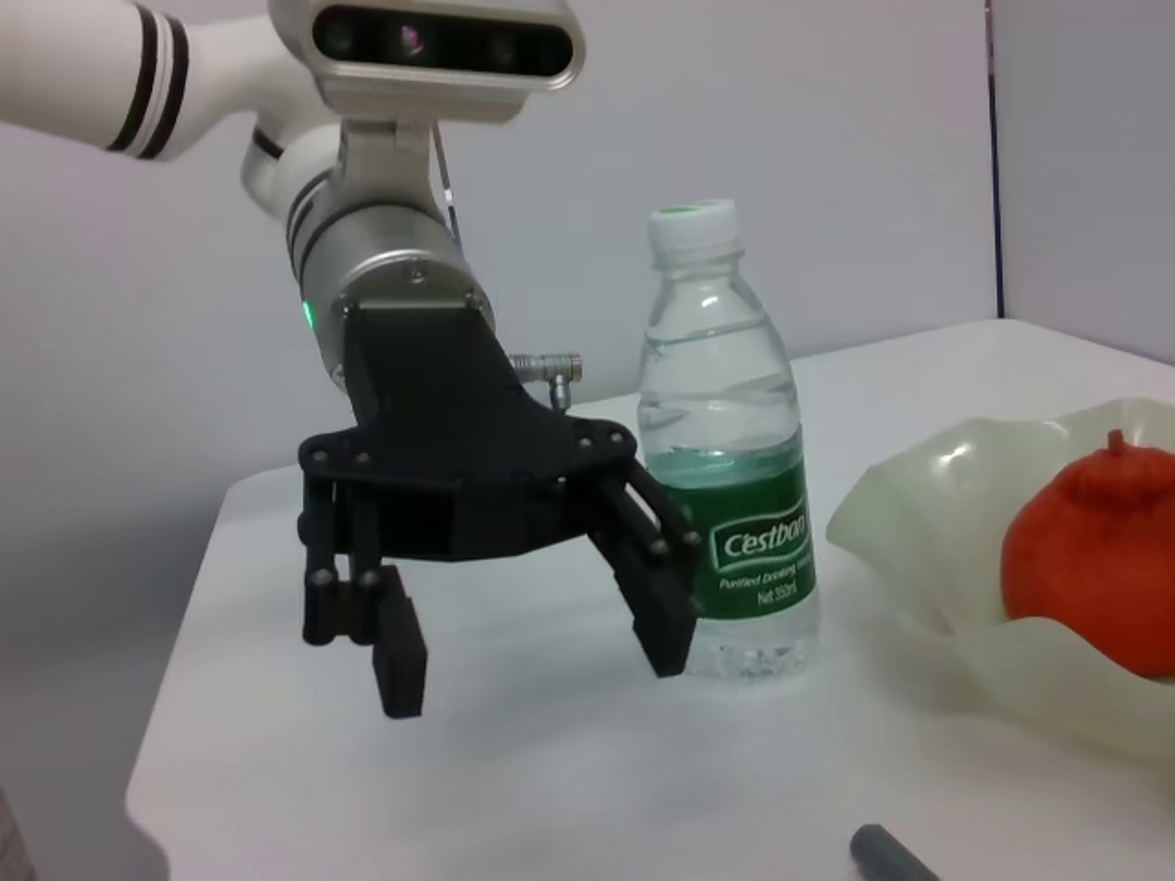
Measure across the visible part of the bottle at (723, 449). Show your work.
Actual span ≈ 17.6 cm
Opposite edges: (693, 205), (752, 679)
Apparent span = √((752 - 693)² + (679 - 205)²) = 478 px
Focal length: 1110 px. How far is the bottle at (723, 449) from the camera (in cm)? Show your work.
Distance = focal length · actual span / apparent span = 1110 · 17.6 / 478 = 40.9 cm
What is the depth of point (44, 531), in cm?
78.7
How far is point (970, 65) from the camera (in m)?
0.809
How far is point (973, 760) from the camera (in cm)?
35.9
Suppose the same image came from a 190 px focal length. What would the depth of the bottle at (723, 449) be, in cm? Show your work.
Distance = focal length · actual span / apparent span = 190 · 17.6 / 478 = 7.0 cm
